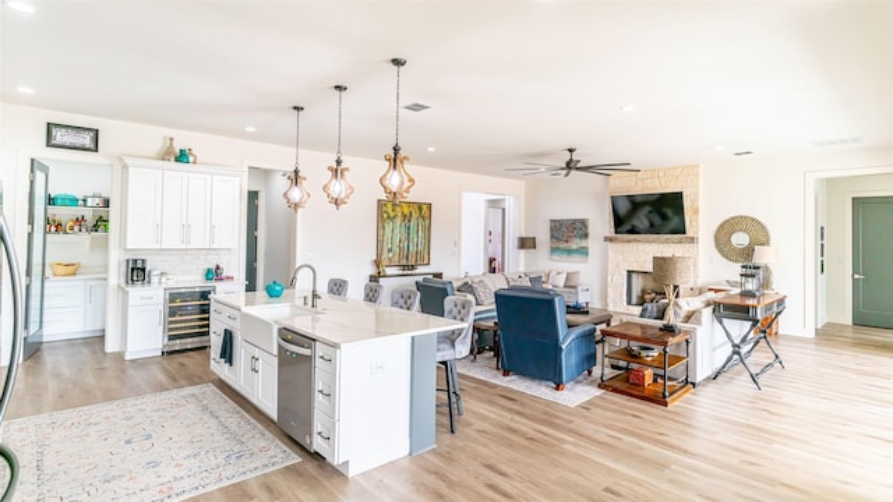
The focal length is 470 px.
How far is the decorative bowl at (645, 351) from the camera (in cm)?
477.3
